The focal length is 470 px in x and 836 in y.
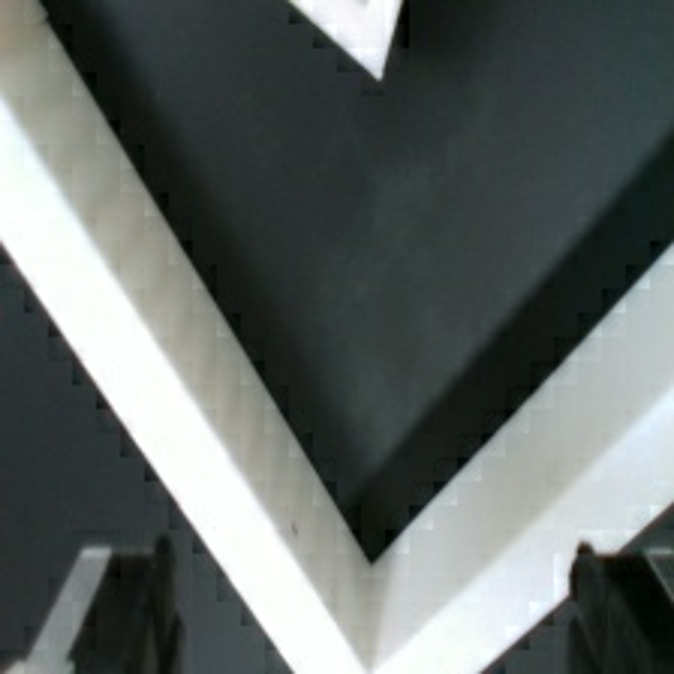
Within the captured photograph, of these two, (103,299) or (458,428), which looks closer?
(103,299)

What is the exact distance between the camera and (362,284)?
0.153 metres

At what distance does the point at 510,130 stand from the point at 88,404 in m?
0.153

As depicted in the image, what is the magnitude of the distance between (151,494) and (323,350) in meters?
0.077

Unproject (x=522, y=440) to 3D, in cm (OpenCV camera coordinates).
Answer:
(5.7, 1.9, 15.1)

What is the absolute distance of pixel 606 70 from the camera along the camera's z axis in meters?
0.132

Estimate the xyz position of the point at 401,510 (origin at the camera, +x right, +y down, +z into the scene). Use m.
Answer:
(0.022, 0.037, 0.175)

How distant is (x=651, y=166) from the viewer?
13.7cm

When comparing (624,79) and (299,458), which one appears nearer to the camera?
(624,79)

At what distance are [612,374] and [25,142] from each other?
0.162 metres

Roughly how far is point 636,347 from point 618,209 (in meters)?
0.024

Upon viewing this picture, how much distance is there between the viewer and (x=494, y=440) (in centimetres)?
15.9

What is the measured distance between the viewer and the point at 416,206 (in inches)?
5.71

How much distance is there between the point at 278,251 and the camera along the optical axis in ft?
0.501

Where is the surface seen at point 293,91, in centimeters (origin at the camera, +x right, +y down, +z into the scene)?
(-1.4, -4.0, 13.9)

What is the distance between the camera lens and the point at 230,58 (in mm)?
138

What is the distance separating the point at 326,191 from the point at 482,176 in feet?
0.154

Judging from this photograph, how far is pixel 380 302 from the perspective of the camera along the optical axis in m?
0.154

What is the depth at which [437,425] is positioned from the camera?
0.538ft

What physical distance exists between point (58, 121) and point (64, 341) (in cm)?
5.5

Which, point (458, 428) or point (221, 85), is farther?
point (458, 428)
